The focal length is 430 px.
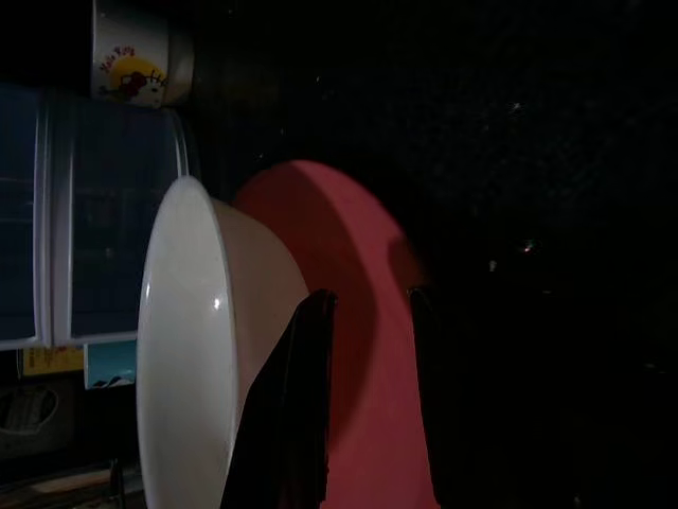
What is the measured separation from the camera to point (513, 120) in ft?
0.371

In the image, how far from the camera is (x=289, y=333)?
0.282 feet

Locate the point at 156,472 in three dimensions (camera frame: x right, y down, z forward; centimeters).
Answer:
(-9.2, 10.8, 21.0)

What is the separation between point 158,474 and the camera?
0.209 meters

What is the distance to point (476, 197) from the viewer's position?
0.406 ft

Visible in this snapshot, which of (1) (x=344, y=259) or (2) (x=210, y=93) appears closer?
(1) (x=344, y=259)

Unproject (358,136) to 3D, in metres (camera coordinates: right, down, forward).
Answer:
(0.006, -0.047, 0.174)

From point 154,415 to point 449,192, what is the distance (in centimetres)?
18.8

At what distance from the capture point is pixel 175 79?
0.393 meters

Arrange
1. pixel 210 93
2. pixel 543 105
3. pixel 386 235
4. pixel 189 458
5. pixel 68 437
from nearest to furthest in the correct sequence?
pixel 543 105 → pixel 386 235 → pixel 189 458 → pixel 210 93 → pixel 68 437

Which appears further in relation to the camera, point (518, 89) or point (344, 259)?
point (344, 259)

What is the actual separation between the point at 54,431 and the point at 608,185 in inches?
24.54

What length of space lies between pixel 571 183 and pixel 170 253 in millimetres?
183

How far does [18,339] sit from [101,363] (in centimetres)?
14.7

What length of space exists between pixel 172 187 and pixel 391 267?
0.111 metres

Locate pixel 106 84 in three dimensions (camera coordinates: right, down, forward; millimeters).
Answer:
(-205, -146, 371)

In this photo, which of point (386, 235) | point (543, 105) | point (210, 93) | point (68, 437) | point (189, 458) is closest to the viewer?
point (543, 105)

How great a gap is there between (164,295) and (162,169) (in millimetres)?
193

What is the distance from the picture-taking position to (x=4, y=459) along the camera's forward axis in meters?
0.486

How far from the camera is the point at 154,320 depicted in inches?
9.00

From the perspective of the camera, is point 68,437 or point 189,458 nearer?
point 189,458

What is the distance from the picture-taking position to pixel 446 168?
0.438 ft

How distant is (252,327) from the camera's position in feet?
0.429
